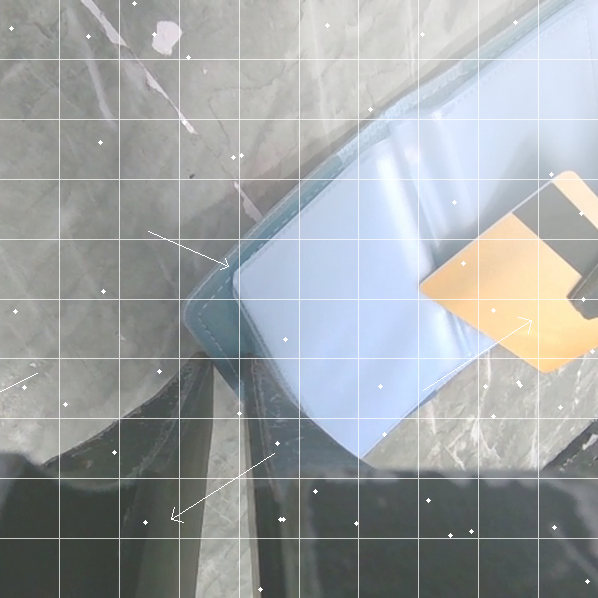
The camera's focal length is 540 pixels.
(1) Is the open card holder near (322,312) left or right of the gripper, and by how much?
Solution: 1 inch right
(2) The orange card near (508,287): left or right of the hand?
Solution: right
